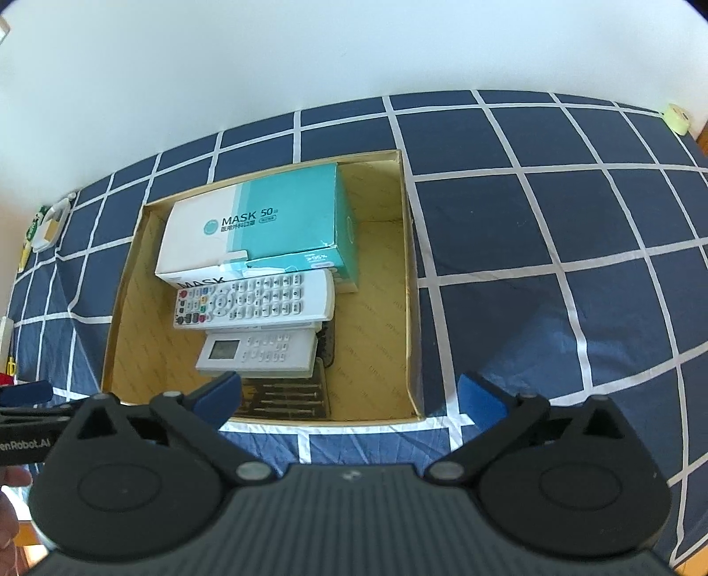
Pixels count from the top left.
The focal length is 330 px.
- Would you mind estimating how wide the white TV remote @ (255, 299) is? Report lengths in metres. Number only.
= 0.050
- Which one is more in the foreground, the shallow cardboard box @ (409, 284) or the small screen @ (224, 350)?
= shallow cardboard box
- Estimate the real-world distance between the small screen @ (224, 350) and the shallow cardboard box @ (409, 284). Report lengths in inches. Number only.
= 7.5
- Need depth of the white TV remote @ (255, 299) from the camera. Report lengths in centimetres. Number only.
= 30.2
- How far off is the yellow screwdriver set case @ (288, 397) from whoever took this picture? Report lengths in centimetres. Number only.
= 32.2
